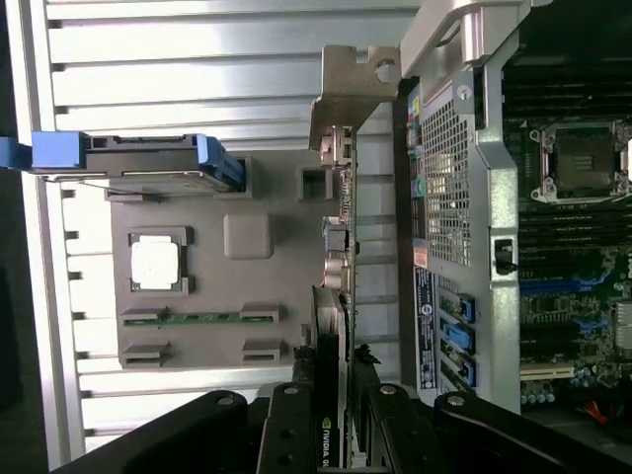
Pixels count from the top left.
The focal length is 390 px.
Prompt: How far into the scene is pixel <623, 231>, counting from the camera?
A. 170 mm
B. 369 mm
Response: B.

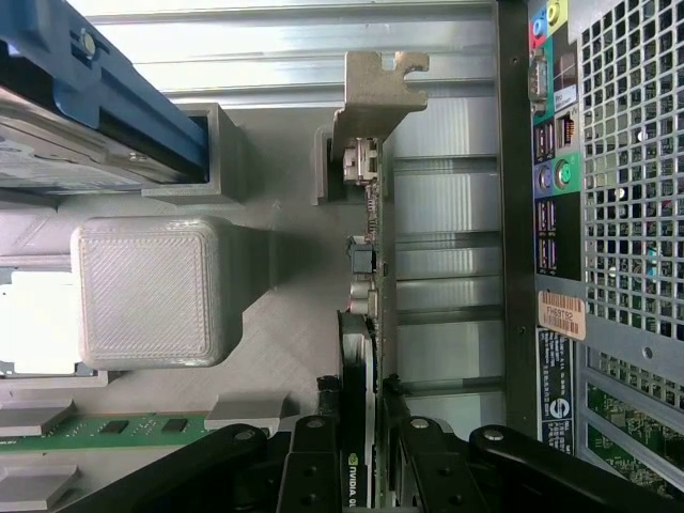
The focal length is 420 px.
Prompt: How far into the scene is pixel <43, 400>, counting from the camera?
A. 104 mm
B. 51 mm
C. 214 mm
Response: C.

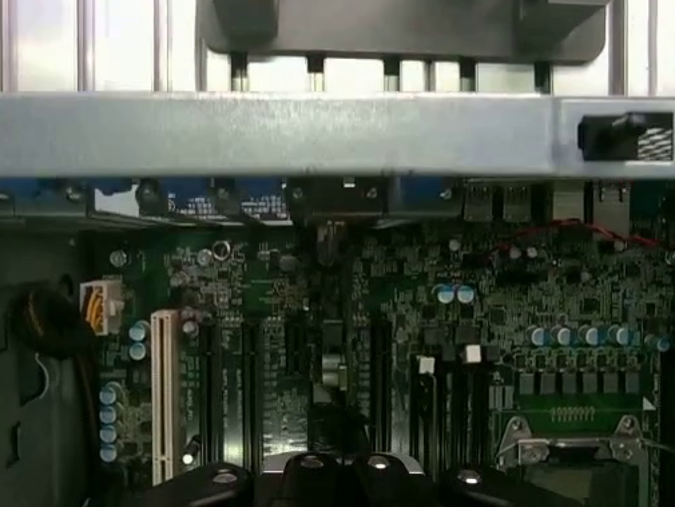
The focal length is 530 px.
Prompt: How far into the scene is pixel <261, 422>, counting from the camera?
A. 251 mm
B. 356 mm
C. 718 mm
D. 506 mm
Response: A.

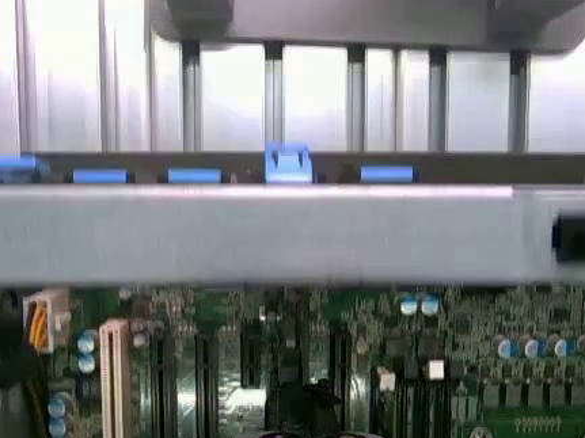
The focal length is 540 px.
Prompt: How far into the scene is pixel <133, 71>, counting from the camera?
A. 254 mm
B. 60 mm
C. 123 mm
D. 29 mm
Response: A.

